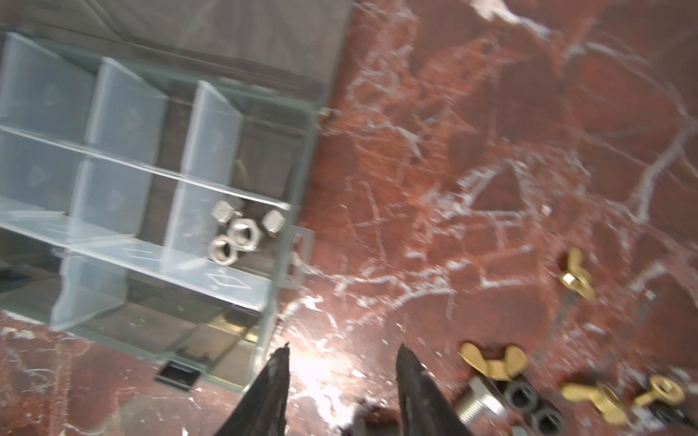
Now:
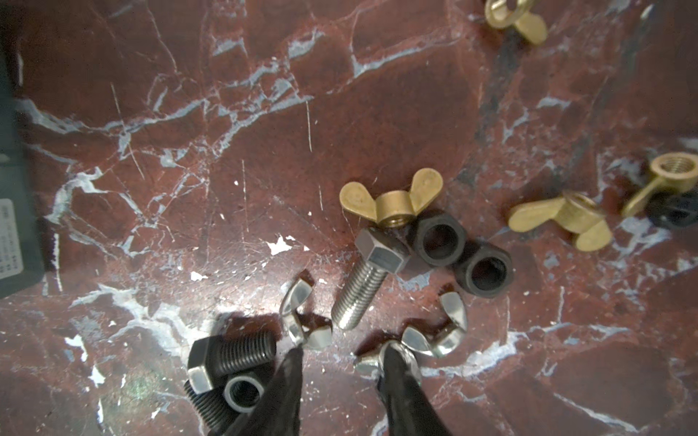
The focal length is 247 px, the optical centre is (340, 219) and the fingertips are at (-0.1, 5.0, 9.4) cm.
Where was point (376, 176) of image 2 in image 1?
[483, 342]
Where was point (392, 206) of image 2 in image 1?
[497, 372]
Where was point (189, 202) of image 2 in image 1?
[367, 328]
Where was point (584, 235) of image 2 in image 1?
[608, 414]
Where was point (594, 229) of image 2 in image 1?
[615, 413]
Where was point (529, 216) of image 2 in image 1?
[575, 392]
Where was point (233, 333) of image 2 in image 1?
[369, 416]
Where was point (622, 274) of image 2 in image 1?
out of view
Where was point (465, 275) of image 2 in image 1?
[532, 421]
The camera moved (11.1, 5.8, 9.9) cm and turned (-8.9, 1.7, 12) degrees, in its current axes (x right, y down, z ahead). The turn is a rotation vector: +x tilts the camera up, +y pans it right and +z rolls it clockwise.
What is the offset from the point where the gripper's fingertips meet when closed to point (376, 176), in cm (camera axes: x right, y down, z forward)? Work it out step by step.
Match in image 1: (483, 342)
Lens distortion: small
Without the rotation = (483, 342) rotated by (8.9, -1.7, -12) degrees = (483, 267)
Disparity in x = 483 − 376 = 107 px
Pixels from centre = 483 − 340 = 143 px
Depth = (focal length × move right − pixels from centre × move ahead) / disparity = (247 × 11.1 − 143 × 9.9) / 107 = (2741.7 − 1415.7) / 107 = 1326 / 107 = 12.4 cm
Right of the camera = (x − centre x) × depth / focal length = (376 − 340) × 12.4 / 247 = 1.8 cm
Down from the camera = (y − centre y) × depth / focal length = (176 − 219) × 12.4 / 247 = -2.2 cm
Offset = (right, down, depth) − fingertips = (1.8, -2.2, 12.4) − (-0.1, 5.0, 9.4) = (1.9, -7.2, 3.0) cm
Would the fingertips close on that exact spot? no
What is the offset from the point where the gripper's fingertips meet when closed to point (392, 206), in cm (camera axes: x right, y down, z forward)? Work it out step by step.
Match in image 1: (497, 372)
Lens distortion: small
Without the rotation = (497, 372) rotated by (8.9, -1.7, -12) degrees = (499, 290)
Disparity in x = 499 − 392 = 107 px
Pixels from centre = 499 − 340 = 159 px
Depth = (focal length × move right − pixels from centre × move ahead) / disparity = (247 × 11.1 − 159 × 9.9) / 107 = (2741.7 − 1574.1) / 107 = 1167.6 / 107 = 10.9 cm
Right of the camera = (x − centre x) × depth / focal length = (392 − 340) × 10.9 / 247 = 2.3 cm
Down from the camera = (y − centre y) × depth / focal length = (206 − 219) × 10.9 / 247 = -0.6 cm
Offset = (right, down, depth) − fingertips = (2.3, -0.6, 10.9) − (-0.1, 5.0, 9.4) = (2.4, -5.6, 1.5) cm
Would the fingertips close on that exact spot? no
